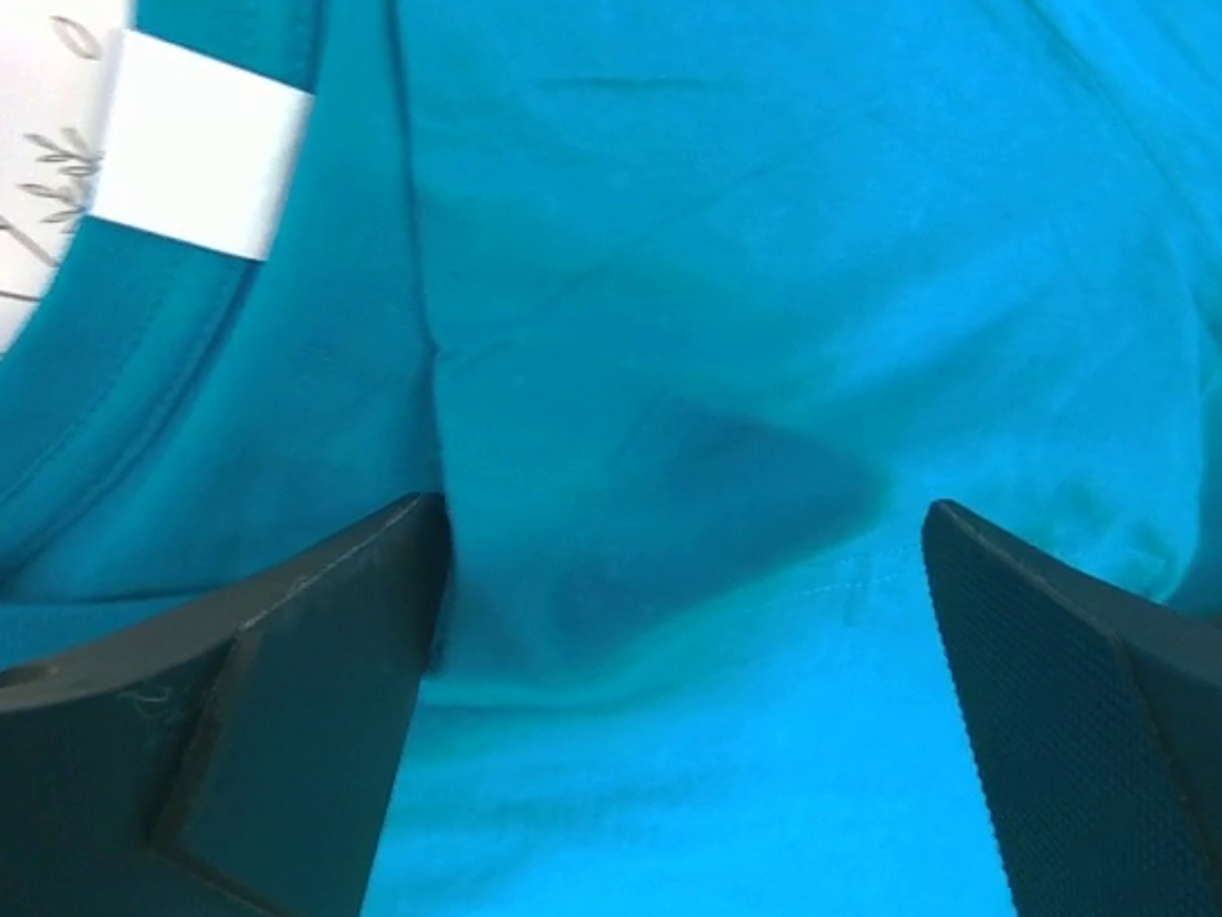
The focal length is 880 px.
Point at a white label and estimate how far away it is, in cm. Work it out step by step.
Location: (203, 133)
Endpoints: (169, 238), (218, 62)
Apparent span = √((218 − 169)² + (238 − 62)²) = 183 px
Actual span ≈ 2.6 cm
Distance from the camera = focal length × actual span / apparent span = 880 × 2.6 / 183 = 12.5 cm
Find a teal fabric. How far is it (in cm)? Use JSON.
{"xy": [746, 212], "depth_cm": 15.5}
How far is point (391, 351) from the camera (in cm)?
14.5
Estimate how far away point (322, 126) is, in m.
0.13
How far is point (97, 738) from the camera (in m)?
0.06
